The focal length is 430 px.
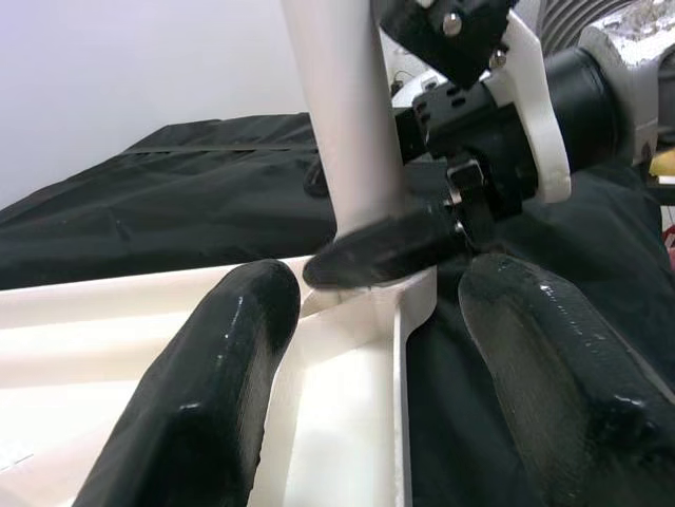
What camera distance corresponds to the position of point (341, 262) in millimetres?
183

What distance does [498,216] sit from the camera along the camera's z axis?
17.0 cm

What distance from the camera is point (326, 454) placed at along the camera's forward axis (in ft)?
0.545

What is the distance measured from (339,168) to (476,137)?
0.180 feet

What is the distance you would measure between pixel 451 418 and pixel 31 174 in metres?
0.506

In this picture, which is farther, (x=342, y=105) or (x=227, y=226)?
(x=227, y=226)

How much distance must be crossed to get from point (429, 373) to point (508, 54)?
0.131 m

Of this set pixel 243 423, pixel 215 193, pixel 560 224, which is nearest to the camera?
pixel 243 423

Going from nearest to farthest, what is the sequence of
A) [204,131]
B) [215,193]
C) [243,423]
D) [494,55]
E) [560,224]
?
[243,423] → [494,55] → [560,224] → [215,193] → [204,131]

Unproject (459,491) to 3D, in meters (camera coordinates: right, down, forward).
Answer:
(0.043, 0.086, 0.154)

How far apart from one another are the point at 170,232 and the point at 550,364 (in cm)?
30.7

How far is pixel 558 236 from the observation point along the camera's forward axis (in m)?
0.254

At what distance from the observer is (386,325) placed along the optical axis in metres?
0.198

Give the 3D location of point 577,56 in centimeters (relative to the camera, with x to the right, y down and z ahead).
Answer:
(8.7, -7.2, 15.8)

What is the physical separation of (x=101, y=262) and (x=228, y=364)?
0.290 metres

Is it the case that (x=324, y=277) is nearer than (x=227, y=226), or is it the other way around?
(x=324, y=277)

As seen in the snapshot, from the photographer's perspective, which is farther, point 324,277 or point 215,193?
point 215,193

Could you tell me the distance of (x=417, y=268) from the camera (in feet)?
0.570

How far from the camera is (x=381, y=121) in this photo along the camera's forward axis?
0.172 meters

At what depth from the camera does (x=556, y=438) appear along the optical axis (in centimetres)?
6.4

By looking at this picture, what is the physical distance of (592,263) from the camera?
0.767 ft

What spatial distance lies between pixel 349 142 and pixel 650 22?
0.109 m

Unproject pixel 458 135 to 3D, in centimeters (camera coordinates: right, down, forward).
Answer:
(4.4, -4.3, 16.0)
